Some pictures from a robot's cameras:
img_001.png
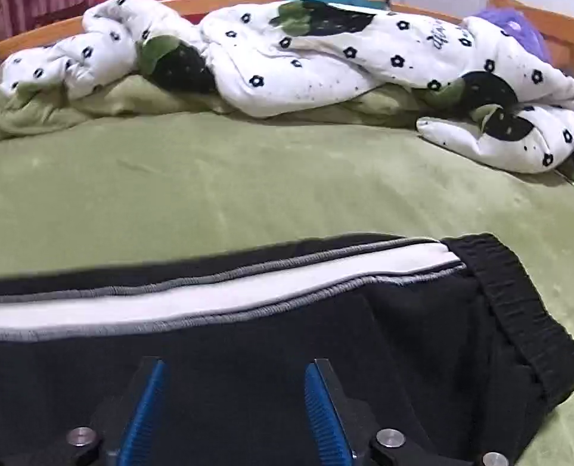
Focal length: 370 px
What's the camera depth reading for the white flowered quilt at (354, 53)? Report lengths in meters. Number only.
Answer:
0.619
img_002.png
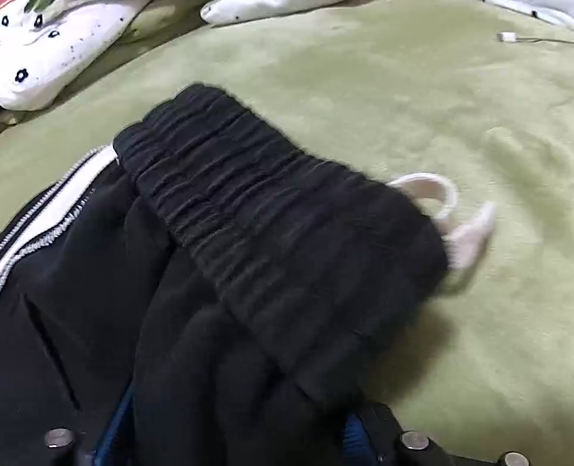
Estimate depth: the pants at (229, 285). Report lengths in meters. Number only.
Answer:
0.091
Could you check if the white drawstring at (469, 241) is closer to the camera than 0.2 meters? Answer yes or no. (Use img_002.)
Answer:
Yes
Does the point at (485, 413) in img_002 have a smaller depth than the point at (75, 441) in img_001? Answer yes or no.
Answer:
No
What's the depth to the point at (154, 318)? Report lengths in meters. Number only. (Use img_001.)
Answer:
0.242
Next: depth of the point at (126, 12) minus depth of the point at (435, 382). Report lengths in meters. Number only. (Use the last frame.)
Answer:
0.364
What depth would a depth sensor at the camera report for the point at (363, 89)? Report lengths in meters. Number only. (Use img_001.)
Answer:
0.646
